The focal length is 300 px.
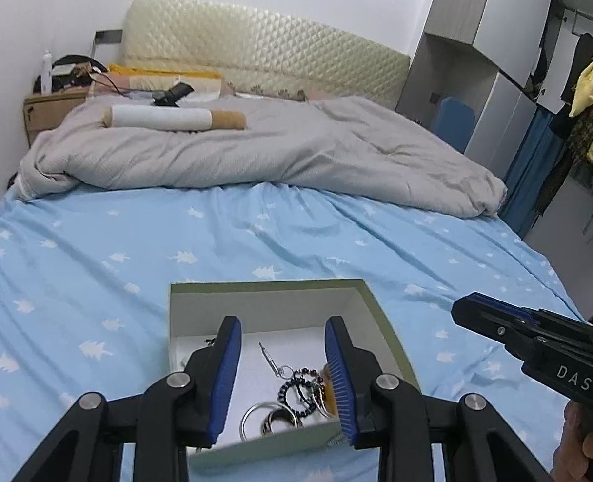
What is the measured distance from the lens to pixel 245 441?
0.187 meters

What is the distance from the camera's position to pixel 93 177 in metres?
0.510

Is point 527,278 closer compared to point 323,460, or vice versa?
point 323,460

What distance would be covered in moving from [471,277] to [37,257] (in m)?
0.918

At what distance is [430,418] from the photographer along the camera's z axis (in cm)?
6.3

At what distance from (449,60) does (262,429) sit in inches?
93.45

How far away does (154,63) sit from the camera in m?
1.241

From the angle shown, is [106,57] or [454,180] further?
[106,57]

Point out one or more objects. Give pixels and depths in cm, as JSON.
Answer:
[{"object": "headboard", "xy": [266, 49], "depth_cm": 139.7}, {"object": "box", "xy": [385, 327], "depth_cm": 33.6}]

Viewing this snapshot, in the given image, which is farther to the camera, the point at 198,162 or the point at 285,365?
the point at 198,162

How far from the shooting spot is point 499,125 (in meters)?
1.659

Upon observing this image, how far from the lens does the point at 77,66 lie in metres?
1.050

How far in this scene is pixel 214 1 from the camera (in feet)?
3.891

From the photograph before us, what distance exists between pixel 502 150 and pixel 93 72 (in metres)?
2.679

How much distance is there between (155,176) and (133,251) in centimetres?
20.3

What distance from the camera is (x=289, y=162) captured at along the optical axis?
27.87 inches

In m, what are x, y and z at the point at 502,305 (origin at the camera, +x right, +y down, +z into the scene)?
(0.137, 0.042, 0.162)

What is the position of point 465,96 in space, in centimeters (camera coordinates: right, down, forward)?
(119.2, -100.8, 167.5)
